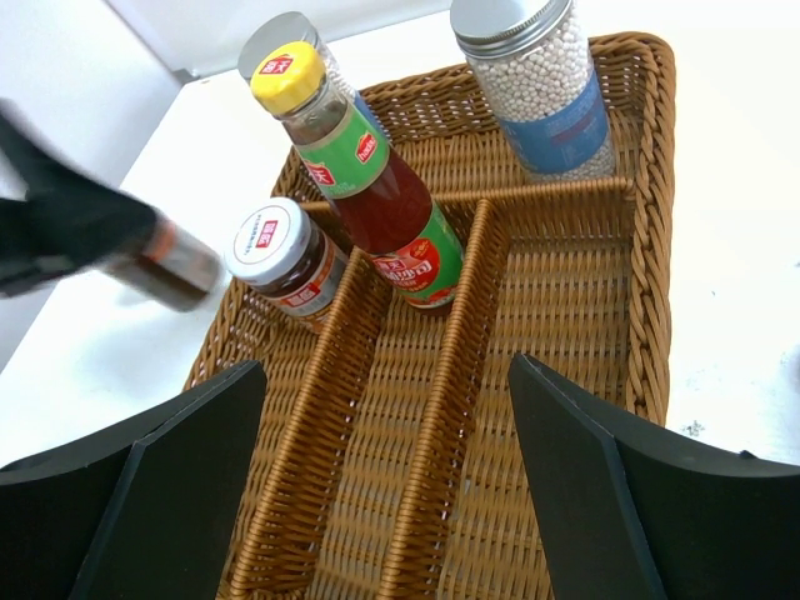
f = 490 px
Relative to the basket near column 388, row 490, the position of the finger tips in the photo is higher.
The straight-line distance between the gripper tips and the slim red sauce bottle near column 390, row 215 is 12.8 cm.
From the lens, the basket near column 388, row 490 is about 29.8 cm away.
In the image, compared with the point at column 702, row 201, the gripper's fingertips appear lower.
